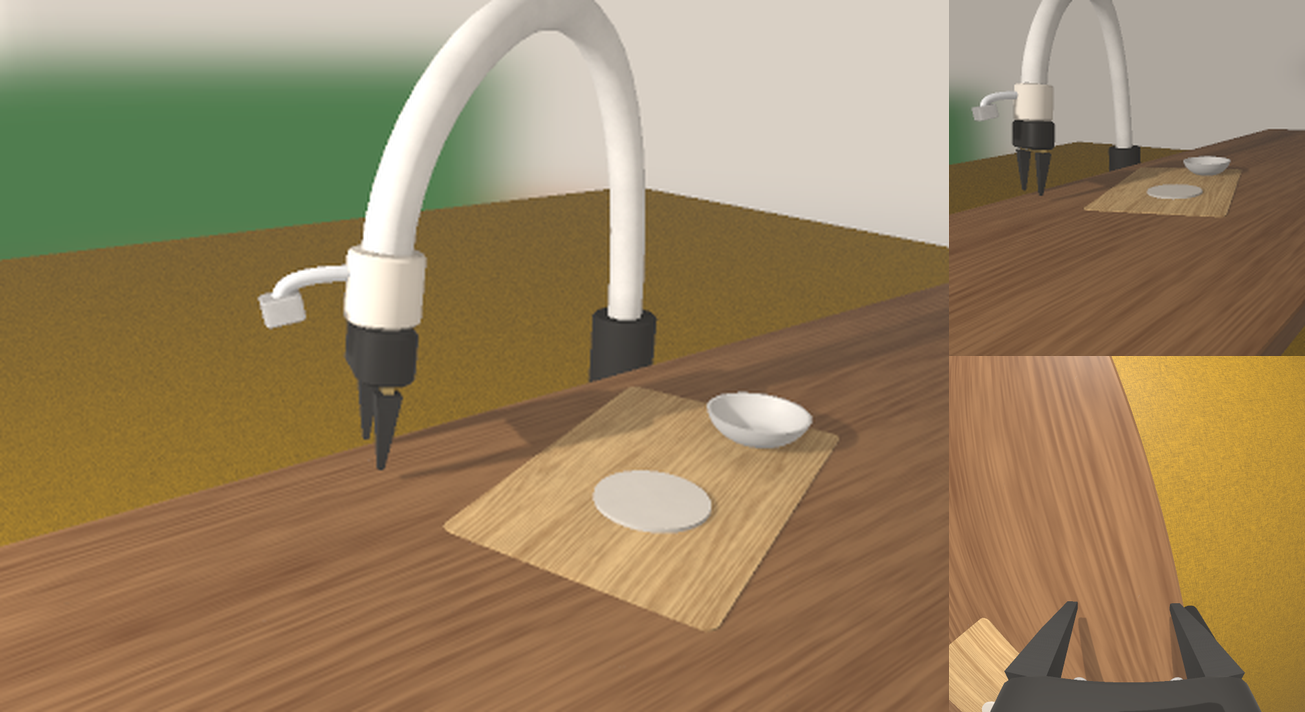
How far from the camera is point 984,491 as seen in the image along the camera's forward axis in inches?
5.79

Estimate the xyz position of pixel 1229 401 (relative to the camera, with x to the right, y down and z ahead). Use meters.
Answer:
(0.473, -0.598, 0.787)

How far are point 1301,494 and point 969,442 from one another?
1.253 metres

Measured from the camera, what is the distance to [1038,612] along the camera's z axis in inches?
6.39

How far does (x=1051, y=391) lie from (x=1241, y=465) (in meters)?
0.914

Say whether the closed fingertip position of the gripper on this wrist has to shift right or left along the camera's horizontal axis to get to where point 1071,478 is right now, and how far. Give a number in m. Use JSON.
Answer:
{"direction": "left", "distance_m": 0.037}

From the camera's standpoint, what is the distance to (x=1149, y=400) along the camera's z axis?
79.1 centimetres

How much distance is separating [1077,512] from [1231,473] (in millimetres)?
876

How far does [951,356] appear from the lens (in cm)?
12.2

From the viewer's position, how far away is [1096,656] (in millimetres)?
169

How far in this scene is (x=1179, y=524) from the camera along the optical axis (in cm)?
87.1

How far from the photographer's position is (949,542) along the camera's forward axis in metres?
0.153

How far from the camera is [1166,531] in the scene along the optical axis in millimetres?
154

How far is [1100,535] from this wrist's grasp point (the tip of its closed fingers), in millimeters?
53

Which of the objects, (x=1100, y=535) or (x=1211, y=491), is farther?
(x=1211, y=491)

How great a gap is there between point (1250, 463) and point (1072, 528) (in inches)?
37.50

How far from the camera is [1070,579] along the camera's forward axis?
0.517 ft

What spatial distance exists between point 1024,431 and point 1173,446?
783mm

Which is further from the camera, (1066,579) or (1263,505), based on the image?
(1263,505)

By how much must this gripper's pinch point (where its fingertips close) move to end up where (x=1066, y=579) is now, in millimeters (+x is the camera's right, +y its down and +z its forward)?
(-44, -17, 9)

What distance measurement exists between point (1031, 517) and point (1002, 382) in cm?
12.5

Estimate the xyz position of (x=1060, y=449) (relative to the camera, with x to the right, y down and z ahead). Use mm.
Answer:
(-48, -61, 143)

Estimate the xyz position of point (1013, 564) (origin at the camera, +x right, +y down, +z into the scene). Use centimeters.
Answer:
(-9.1, 2.4, 15.6)
